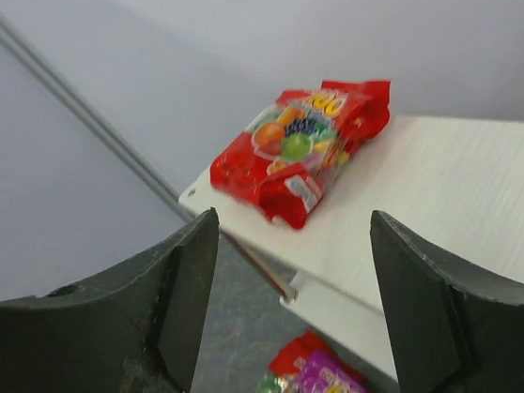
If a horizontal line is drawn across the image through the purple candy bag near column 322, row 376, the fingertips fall above it.
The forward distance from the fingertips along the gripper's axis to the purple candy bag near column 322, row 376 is 3 cm.
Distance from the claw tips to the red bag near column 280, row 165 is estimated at 20 cm.
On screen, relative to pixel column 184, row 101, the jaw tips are lower.
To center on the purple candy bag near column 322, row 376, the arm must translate right.
